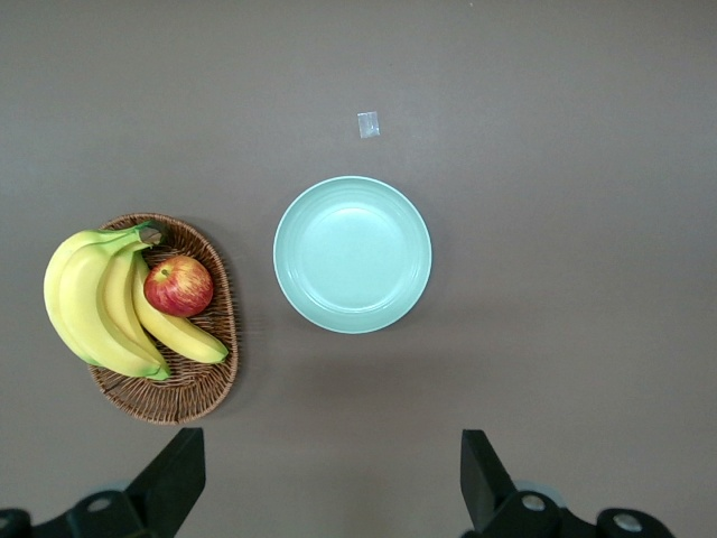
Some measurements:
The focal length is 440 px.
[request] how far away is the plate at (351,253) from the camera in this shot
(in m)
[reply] I'd say 0.562m.
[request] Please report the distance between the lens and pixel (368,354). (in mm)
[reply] 587mm, roughly.
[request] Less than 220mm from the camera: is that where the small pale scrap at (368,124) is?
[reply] No
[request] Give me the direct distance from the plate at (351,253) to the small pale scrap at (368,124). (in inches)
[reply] That's roughly 6.4in.
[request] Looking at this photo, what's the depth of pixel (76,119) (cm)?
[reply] The camera is 55.9cm from pixel (76,119).
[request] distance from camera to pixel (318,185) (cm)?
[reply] Roughly 53.2cm from the viewpoint.
